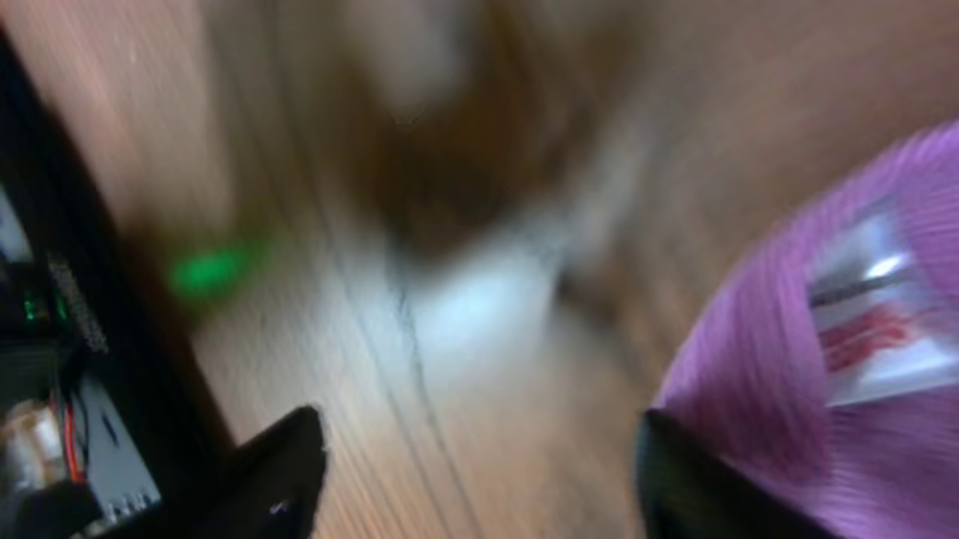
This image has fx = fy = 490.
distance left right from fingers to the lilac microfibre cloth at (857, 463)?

Roughly 7.3 centimetres right for the lilac microfibre cloth at (857, 463).

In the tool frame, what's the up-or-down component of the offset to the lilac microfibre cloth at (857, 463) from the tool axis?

About 0.1 centimetres down.

